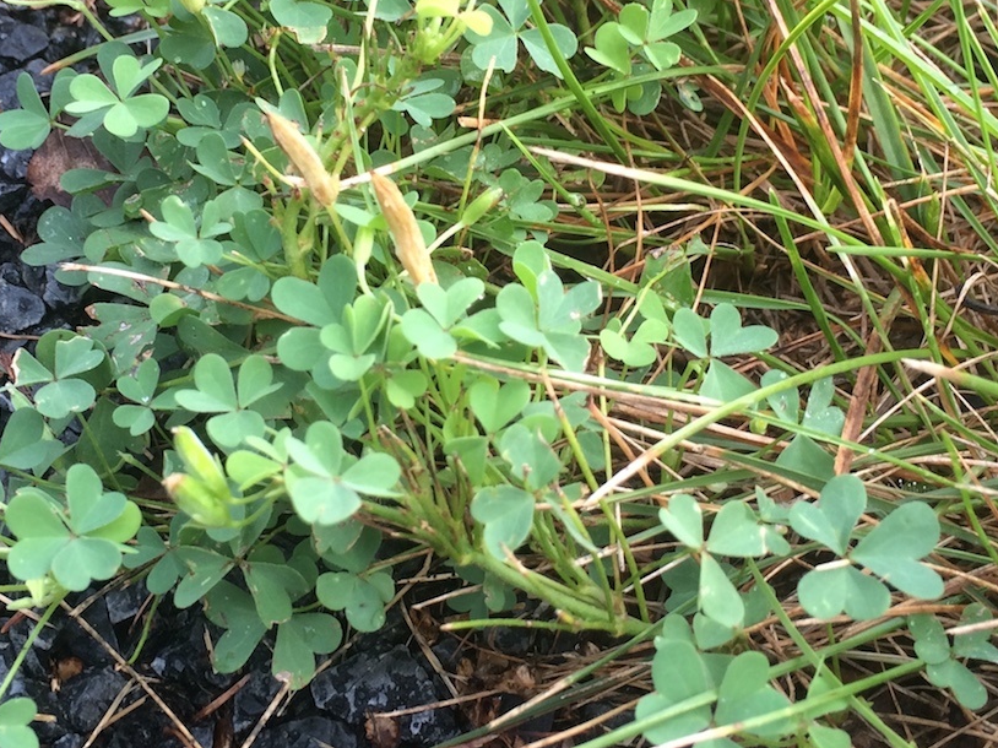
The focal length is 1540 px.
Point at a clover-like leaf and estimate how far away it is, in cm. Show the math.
Pixel: (70, 531)
Edges: (10, 549), (141, 514)
Size in the image = √((141 - 10)² + (549 - 514)²) = 136 px
Actual size ≈ 1.5 cm
Depth = focal length × actual size / size in the image = 1540 × 1.5 / 136 = 17.0 cm
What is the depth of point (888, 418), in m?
0.203
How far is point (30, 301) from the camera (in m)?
0.230
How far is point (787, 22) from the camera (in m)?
0.222
